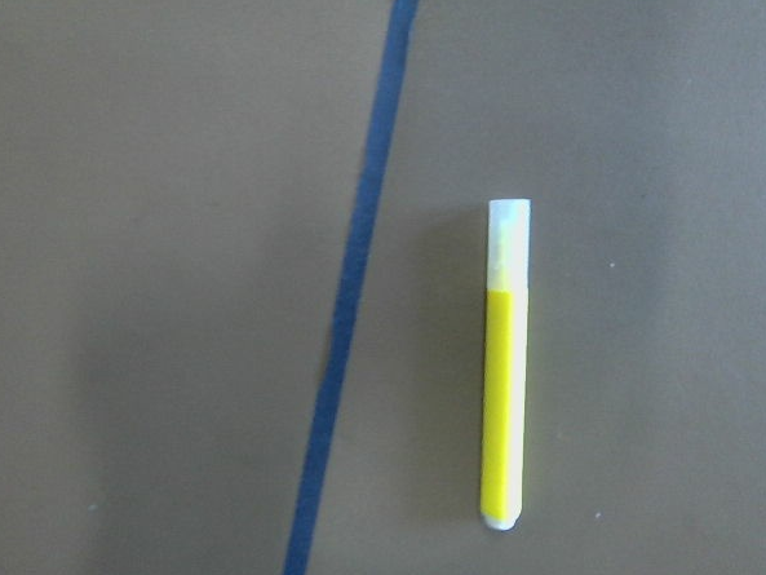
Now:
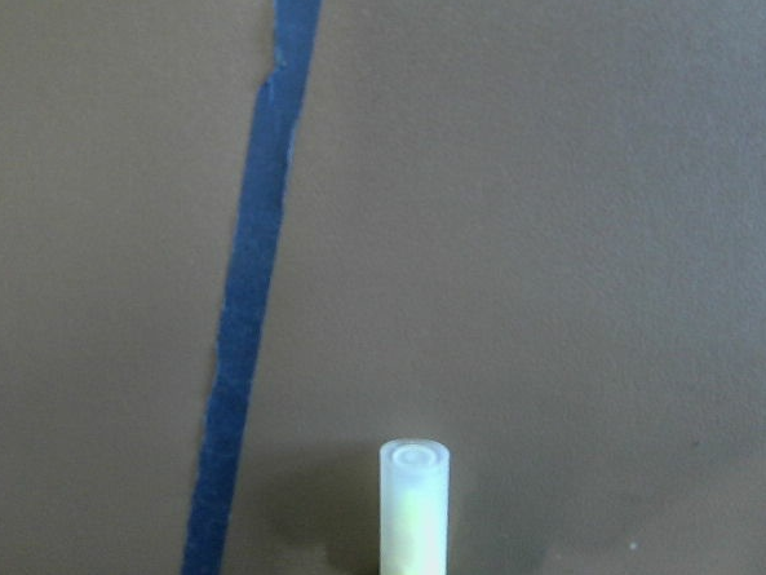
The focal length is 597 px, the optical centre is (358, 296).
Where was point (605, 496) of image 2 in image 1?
[596, 235]
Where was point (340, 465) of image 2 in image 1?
[436, 219]
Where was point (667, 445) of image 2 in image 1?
[631, 199]
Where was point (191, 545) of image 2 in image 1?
[344, 277]
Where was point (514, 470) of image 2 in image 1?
[541, 219]
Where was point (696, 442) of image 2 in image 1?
[649, 197]
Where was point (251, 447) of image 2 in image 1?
[383, 210]
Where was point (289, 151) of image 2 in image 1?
[410, 31]
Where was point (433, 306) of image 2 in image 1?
[490, 118]
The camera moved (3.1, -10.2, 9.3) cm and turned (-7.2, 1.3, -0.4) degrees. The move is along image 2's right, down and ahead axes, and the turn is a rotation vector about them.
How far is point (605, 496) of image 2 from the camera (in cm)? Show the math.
Match in image 1: (596, 235)
Lens distortion: small
Without the rotation = (596, 235) rotated by (7.2, -1.3, 0.4) degrees = (586, 160)
Shift in y = 160 − 496 = -336 px
Pixels from centre = 160 − 296 = -136 px
Depth = (focal length × move down − pixels from centre × move ahead) / shift = (597 × (-10.2) − (-136) × 9.3) / (-336) = (-6089.4 − (-1264.8)) / (-336) = -4824.6 / (-336) = 14.4 cm
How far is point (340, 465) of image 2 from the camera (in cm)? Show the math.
Match in image 1: (436, 219)
Lens distortion: small
Without the rotation = (436, 219) rotated by (7.2, -1.3, 0.4) degrees = (425, 142)
Shift in y = 142 − 465 = -323 px
Pixels from centre = 142 − 296 = -154 px
Depth = (focal length × move down − pixels from centre × move ahead) / shift = (597 × (-10.2) − (-154) × 9.3) / (-323) = (-6089.4 − (-1432.2)) / (-323) = -4657.2 / (-323) = 14.4 cm
